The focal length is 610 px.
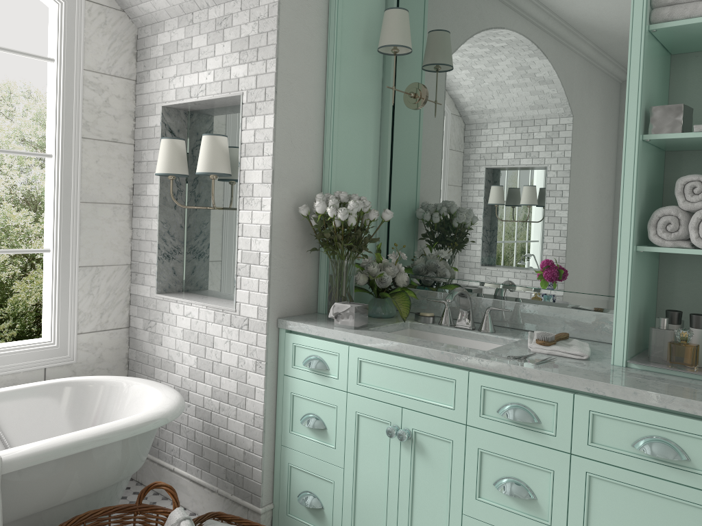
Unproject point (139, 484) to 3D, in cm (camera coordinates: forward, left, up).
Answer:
(365, 127, -148)

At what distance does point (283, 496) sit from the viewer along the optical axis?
2991 mm

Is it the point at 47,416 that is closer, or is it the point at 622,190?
the point at 622,190

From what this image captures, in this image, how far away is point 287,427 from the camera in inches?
117

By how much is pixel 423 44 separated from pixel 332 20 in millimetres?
525

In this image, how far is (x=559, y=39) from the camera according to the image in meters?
2.85

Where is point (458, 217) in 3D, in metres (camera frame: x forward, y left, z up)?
(3.19, -0.56, 0.11)

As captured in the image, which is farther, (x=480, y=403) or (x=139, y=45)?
(x=139, y=45)

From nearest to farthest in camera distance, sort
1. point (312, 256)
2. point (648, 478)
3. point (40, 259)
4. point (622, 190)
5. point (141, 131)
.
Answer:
1. point (648, 478)
2. point (622, 190)
3. point (312, 256)
4. point (141, 131)
5. point (40, 259)

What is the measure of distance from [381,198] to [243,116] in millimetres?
919

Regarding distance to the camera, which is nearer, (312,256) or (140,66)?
(312,256)

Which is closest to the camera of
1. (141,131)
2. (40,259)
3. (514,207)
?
(514,207)

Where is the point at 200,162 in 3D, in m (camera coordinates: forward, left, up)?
(3.09, 0.76, 0.38)

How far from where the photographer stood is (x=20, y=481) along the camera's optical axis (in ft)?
7.37

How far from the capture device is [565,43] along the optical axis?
2.83 metres

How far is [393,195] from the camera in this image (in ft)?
11.3

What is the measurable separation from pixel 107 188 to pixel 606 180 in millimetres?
2702

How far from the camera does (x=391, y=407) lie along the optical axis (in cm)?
258

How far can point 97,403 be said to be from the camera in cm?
314

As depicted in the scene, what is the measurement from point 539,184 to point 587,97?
17.5 inches

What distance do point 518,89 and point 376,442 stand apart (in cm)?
180

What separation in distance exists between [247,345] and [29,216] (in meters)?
6.39

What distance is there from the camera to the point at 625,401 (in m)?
2.03
